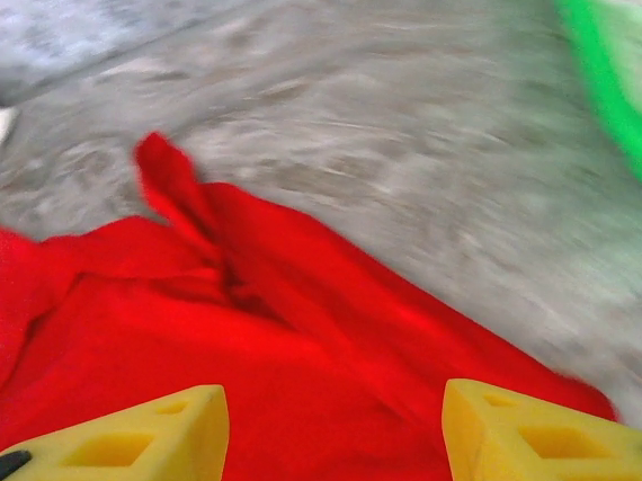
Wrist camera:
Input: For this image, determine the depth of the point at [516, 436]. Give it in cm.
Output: 6.7 cm
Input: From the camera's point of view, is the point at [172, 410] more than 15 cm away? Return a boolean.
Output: False
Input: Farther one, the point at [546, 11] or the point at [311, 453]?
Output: The point at [546, 11]
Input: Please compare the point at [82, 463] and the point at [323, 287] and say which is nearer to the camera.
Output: The point at [82, 463]
